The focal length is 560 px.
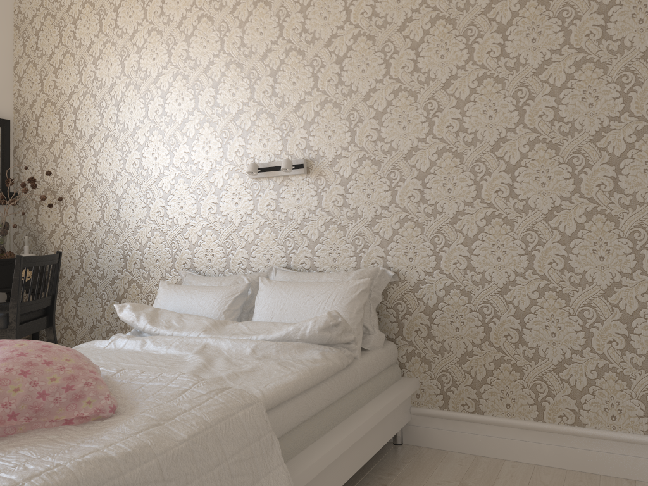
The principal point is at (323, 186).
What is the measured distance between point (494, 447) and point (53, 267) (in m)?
2.34

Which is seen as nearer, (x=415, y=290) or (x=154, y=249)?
(x=415, y=290)

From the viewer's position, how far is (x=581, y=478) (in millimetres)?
2010

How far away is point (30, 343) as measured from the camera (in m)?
1.41

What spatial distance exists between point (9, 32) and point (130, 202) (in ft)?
5.38

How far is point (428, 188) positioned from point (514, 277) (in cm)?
50

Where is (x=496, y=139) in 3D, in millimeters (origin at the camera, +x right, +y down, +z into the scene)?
(703, -193, 2277)

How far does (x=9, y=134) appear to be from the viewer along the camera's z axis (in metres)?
3.74

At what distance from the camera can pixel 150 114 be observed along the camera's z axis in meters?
3.20

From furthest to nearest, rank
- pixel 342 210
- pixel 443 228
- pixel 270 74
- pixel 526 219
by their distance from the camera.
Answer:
pixel 270 74, pixel 342 210, pixel 443 228, pixel 526 219

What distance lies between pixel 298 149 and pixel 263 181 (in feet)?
0.83

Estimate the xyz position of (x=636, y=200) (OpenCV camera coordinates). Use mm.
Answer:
(1137, 51, 2033)

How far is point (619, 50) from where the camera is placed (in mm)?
2080

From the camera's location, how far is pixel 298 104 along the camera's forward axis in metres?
2.73

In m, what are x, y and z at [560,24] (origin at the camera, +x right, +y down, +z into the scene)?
(0.92, -0.63, 2.18)

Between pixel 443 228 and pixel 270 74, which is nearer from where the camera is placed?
pixel 443 228

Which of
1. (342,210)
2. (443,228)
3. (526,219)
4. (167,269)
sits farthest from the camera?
(167,269)

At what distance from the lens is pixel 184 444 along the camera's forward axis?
3.94ft

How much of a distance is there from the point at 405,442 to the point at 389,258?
2.56 ft

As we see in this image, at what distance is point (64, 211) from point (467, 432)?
105 inches

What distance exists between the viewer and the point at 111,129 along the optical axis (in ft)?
11.0

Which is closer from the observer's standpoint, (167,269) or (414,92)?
(414,92)

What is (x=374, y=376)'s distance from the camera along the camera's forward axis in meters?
2.21
